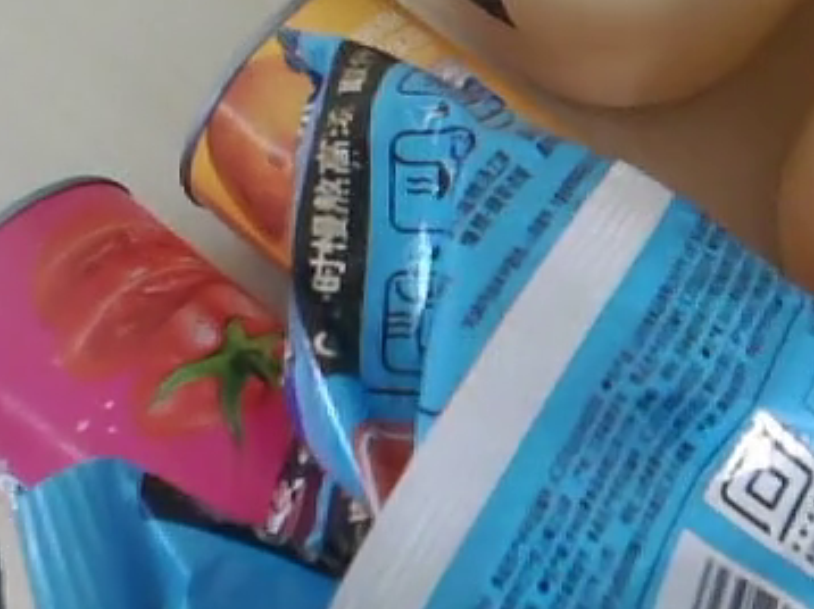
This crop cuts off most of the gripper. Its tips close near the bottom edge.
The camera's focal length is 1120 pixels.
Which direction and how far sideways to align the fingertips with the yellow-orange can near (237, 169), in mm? Left 47 mm.
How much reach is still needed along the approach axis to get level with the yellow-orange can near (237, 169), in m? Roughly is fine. 0.12 m.
